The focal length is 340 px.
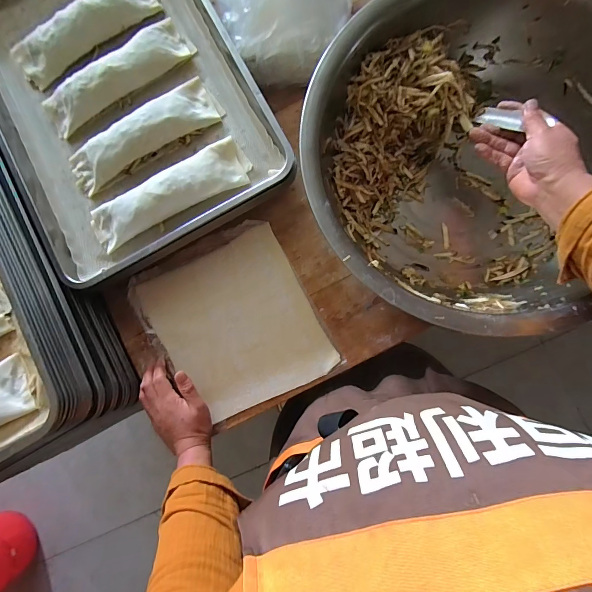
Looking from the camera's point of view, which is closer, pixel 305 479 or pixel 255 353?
pixel 305 479

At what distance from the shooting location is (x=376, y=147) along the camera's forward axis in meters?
0.505

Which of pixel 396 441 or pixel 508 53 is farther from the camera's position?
pixel 508 53

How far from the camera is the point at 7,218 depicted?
486mm

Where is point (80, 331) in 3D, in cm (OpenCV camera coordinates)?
(-31.7, 5.1, 49.9)

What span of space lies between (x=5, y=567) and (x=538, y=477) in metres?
1.783

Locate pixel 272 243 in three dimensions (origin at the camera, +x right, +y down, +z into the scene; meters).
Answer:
(-0.039, -0.087, 0.561)

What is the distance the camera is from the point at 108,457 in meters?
1.444

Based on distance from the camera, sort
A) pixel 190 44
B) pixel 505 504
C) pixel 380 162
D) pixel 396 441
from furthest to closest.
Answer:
pixel 190 44 > pixel 380 162 > pixel 396 441 > pixel 505 504

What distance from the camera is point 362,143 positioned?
0.504 meters

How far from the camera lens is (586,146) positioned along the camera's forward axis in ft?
1.656

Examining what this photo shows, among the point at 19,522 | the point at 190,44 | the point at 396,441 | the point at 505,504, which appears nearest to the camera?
the point at 505,504

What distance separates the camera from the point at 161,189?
50.4cm

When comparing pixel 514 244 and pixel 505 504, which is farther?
pixel 514 244

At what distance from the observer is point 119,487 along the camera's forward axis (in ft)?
4.786

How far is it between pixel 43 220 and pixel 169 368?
0.304m

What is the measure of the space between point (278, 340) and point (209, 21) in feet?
1.688

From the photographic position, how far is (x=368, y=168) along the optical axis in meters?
0.514

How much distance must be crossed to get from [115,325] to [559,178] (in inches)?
25.59

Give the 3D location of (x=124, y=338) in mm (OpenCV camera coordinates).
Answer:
(-290, 72, 575)

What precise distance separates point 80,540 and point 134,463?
0.339m

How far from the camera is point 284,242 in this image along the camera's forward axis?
55.9cm

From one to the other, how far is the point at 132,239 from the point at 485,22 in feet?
2.013
